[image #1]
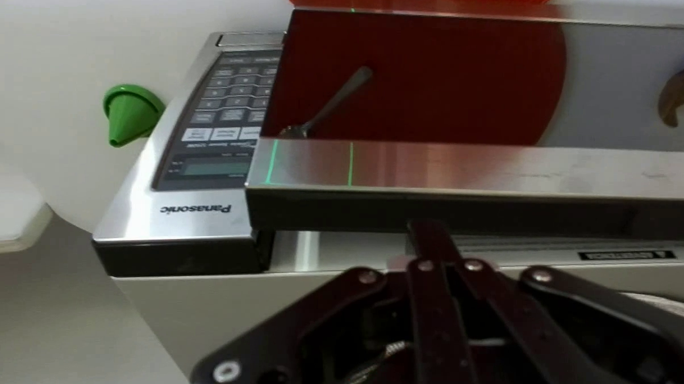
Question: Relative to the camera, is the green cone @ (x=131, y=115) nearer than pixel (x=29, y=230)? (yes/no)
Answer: yes

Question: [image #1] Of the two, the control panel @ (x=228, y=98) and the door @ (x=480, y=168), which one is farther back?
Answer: control panel

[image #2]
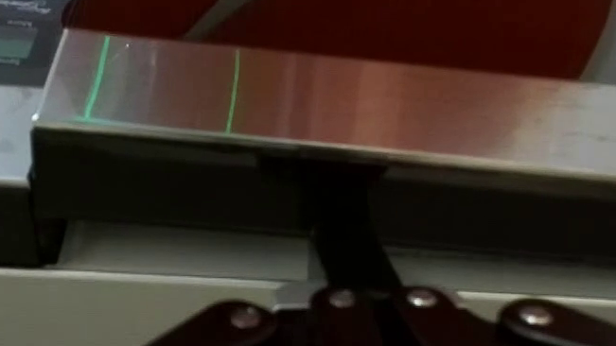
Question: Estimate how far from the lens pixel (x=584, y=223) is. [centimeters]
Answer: 18.6

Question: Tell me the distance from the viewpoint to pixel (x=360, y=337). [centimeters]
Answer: 11.4

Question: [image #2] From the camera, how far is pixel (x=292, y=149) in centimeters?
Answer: 16.0

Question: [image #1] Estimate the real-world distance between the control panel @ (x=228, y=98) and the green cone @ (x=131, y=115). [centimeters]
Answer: 21.7

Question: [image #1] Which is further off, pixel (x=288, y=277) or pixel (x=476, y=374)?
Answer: pixel (x=288, y=277)

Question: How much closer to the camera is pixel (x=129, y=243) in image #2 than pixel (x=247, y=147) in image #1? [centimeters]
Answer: 9.4

